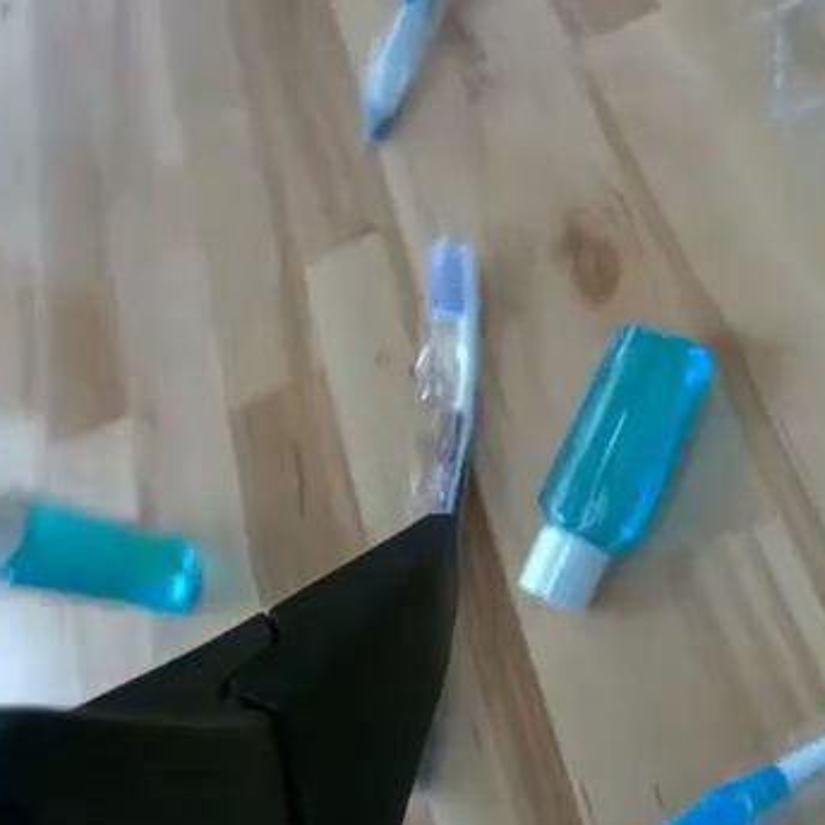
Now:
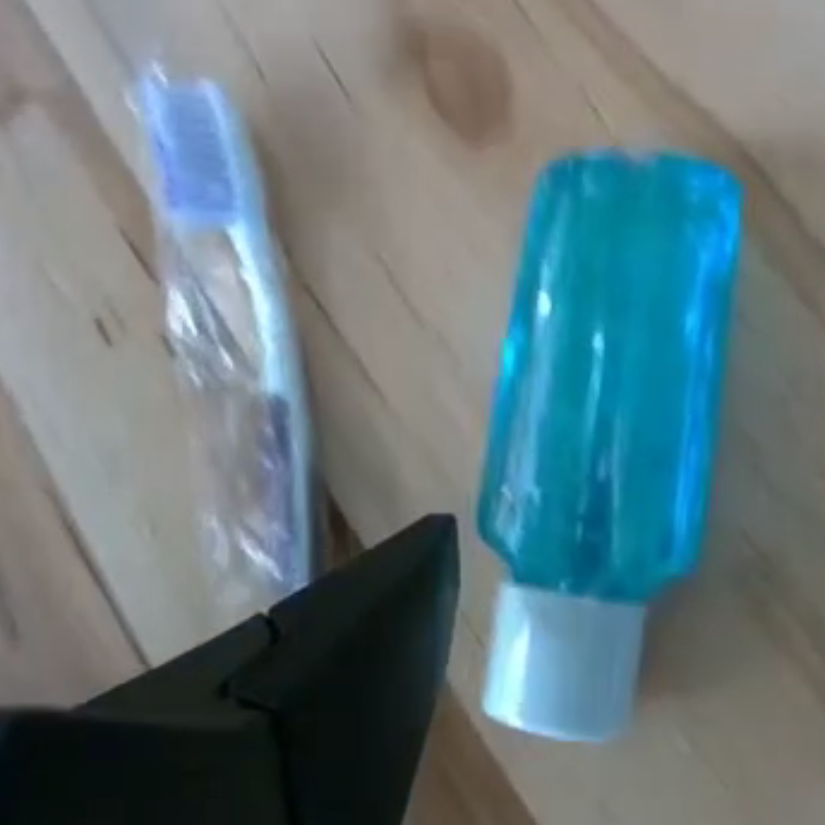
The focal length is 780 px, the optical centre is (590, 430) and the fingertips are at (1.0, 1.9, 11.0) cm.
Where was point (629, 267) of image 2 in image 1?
[649, 388]
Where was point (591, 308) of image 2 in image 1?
[623, 404]
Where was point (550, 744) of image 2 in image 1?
[546, 608]
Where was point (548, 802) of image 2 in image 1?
[537, 640]
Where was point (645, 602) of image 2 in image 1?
[611, 554]
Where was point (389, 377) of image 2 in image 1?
[518, 413]
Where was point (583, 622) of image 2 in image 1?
[578, 554]
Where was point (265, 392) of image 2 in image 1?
[454, 407]
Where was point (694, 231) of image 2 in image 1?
[685, 379]
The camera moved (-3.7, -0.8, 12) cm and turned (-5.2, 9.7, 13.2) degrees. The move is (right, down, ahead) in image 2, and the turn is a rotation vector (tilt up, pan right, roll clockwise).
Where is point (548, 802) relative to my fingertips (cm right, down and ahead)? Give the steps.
Same point in image 1: (537, 640)
Lens distortion: small
With the camera's turn undone = (537, 640) rotated by (5.2, -9.7, -13.2) degrees = (447, 591)
Shift in y = 591 - 802 = -211 px
Pixels from centre = 591 - 430 = 161 px
Depth = (focal length * move down - pixels from centre * move ahead) / shift = (780 * (-0.8) - 161 * 12) / (-211) = (-624 - 1932) / (-211) = -2556 / (-211) = 12.1 cm
Right of the camera = (x - centre x) * depth / focal length = (548 - 590) * 12.1 / 780 = -0.7 cm
Down from the camera = (y - centre y) * depth / focal length = (802 - 430) * 12.1 / 780 = 5.8 cm
From the fingertips = (right, down, depth) - fingertips = (-0.7, 5.8, 12.1) - (1.0, 1.9, 11.0) = (-1.7, 3.9, 1.1) cm
Between the fingers? no
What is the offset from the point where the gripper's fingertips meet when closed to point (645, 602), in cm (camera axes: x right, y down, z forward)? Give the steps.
Same point in image 1: (611, 554)
Lens distortion: small
With the camera's turn undone = (611, 554) rotated by (5.2, -9.7, -13.2) degrees = (499, 490)
Shift in x = 499 - 645 = -146 px
Pixels from centre = 499 - 590 = -91 px
Depth = (focal length * move right - pixels from centre * move ahead) / shift = (780 * (-3.7) - (-91) * 12) / (-146) = (-2886 - (-1092)) / (-146) = -1794 / (-146) = 12.3 cm
Right of the camera = (x - centre x) * depth / focal length = (645 - 590) * 12.3 / 780 = 0.9 cm
Down from the camera = (y - centre y) * depth / focal length = (602 - 430) * 12.3 / 780 = 2.7 cm
From the fingertips = (right, down, depth) - fingertips = (0.9, 2.7, 12.3) - (1.0, 1.9, 11.0) = (-0.1, 0.8, 1.3) cm
Between the fingers? maybe
